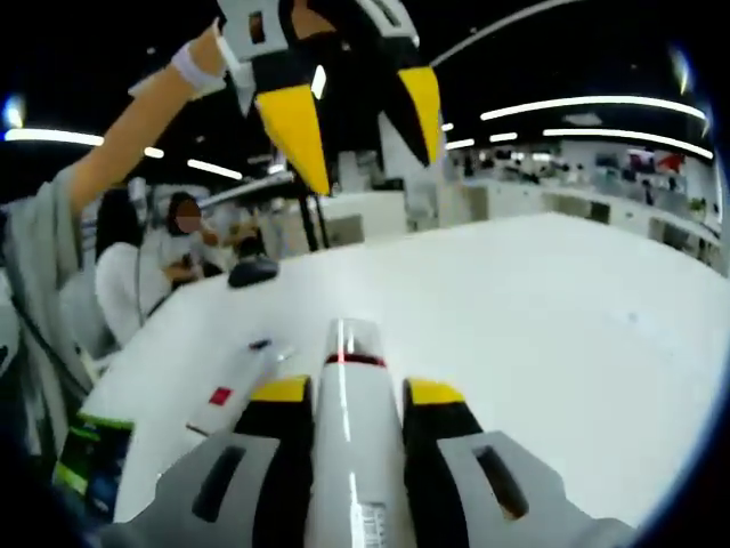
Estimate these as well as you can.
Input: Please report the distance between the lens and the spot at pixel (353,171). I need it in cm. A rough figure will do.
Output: 456 cm.
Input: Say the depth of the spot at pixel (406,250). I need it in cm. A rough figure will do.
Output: 43 cm.
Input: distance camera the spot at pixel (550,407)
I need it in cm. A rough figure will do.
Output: 10 cm.
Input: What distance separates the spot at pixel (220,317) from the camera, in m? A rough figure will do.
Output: 0.28 m.
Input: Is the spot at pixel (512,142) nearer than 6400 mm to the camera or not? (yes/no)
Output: Yes.
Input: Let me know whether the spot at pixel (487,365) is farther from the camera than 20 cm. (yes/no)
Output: No.
